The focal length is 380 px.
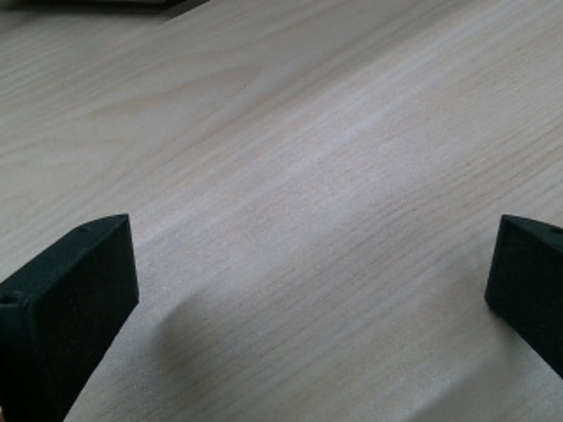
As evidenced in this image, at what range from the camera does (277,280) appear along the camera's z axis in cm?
13.8

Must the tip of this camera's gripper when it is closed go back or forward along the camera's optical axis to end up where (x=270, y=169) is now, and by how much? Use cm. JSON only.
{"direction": "forward", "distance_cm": 4.9}

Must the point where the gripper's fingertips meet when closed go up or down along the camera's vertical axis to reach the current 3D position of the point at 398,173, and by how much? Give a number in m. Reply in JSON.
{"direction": "up", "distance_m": 0.023}

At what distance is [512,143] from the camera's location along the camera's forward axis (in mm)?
157

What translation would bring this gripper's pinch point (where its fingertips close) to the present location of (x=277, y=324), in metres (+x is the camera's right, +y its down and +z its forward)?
(-0.010, 0.031, 0.016)

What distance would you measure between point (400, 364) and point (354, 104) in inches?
4.42

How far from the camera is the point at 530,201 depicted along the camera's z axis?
0.143 meters

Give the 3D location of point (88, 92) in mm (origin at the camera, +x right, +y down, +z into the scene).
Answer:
(-102, -63, 200)

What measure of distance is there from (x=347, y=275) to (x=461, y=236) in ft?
0.145

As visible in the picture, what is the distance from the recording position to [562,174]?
0.147 m

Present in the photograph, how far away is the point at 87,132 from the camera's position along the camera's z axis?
0.608 feet

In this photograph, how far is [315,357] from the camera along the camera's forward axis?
123 millimetres

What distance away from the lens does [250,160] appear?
0.545 ft

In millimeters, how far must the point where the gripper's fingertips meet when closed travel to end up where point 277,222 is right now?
37

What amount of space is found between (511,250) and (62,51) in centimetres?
24.7

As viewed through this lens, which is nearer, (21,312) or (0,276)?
(21,312)

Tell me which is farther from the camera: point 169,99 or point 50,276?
point 169,99

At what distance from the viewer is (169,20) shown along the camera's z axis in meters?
0.225

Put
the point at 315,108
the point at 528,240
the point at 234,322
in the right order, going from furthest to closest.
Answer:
the point at 315,108, the point at 234,322, the point at 528,240

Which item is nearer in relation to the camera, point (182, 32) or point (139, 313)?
point (139, 313)

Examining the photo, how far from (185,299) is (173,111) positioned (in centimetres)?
9.6

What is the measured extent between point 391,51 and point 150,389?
18.2 centimetres

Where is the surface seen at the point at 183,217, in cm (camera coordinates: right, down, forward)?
(-4.0, 0.3, 15.5)

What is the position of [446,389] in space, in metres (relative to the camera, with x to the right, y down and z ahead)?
(0.050, 0.054, 0.115)

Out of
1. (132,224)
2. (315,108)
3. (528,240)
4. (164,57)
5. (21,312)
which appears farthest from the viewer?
(164,57)

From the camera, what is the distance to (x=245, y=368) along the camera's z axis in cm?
12.4

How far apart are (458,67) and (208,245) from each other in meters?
0.143
